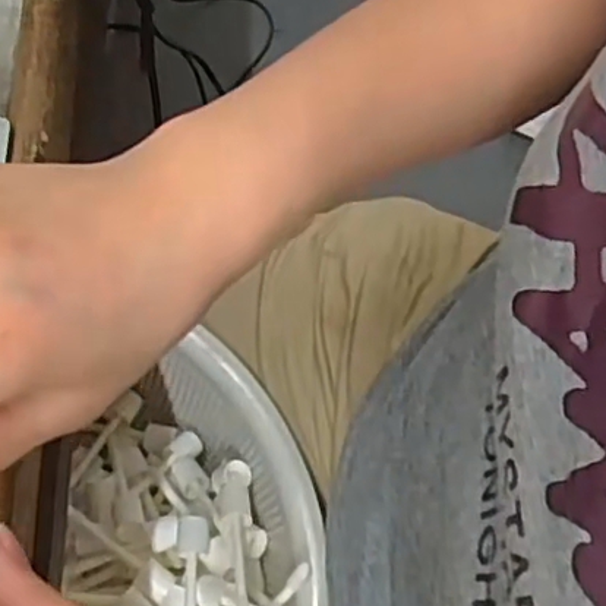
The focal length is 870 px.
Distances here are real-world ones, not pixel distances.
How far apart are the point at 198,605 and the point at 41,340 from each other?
33.7 cm

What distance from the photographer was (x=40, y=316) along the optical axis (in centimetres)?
20.6

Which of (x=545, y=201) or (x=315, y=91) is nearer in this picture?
(x=545, y=201)

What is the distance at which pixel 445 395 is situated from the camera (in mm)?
316

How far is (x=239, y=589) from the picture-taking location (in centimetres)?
50.0

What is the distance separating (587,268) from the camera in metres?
0.216

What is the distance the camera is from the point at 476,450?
0.285 metres

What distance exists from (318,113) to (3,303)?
0.118 metres

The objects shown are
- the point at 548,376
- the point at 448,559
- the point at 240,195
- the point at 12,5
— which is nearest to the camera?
the point at 548,376

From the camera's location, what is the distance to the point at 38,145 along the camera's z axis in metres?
0.359

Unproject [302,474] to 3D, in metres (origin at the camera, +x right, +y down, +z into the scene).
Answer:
(-0.002, 0.095, 0.500)

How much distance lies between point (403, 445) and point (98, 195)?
0.559ft

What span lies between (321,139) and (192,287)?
65 millimetres

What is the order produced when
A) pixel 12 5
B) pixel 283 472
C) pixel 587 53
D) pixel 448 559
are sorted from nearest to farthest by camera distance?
1. pixel 448 559
2. pixel 587 53
3. pixel 12 5
4. pixel 283 472

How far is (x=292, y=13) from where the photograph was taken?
5.393ft

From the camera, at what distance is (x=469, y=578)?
267mm

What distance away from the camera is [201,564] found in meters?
0.519

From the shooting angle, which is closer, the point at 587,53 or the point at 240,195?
the point at 240,195

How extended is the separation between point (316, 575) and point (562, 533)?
285 mm

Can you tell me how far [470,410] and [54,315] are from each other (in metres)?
0.146

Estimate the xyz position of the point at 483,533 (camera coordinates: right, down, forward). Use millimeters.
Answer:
(52, 66, 268)

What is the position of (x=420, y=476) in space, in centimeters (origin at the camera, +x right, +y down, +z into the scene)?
(4.0, 6.0, 31.9)

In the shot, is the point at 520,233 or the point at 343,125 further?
the point at 343,125
